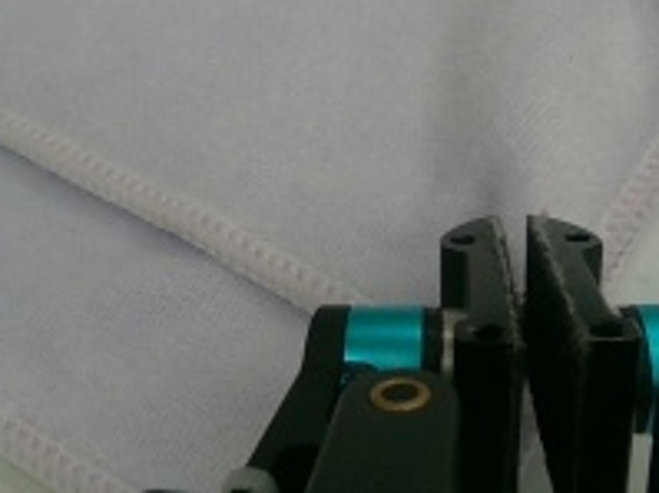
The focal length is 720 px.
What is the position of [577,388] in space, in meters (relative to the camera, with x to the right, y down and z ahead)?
(0.026, 0.015, 0.072)

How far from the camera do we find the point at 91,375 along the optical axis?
123 millimetres

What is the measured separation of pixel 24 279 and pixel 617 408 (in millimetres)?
105

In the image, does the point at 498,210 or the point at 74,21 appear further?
the point at 74,21

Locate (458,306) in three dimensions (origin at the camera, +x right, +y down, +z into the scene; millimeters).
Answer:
(17, 8, 94)

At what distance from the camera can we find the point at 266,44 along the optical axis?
158 mm

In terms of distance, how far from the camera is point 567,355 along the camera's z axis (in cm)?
7.5

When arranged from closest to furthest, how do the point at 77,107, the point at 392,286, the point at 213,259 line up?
the point at 392,286 < the point at 213,259 < the point at 77,107

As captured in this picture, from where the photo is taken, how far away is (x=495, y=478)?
7.7cm

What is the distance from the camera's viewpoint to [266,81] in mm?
152

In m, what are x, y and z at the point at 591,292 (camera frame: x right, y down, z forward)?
(0.030, 0.005, 0.078)

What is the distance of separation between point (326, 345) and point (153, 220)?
0.065m

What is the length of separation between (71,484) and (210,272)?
0.128 ft

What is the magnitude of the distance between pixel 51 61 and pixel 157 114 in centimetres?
3.1

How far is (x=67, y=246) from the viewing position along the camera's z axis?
0.138 metres

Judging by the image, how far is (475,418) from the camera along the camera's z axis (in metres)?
0.076

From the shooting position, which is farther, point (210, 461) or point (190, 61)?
point (190, 61)

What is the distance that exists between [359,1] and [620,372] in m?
0.115

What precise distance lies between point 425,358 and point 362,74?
3.34 inches

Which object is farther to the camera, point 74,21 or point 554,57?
point 74,21

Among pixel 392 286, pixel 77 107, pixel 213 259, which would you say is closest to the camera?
pixel 392 286

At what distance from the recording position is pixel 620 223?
0.396ft

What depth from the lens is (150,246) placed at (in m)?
0.134
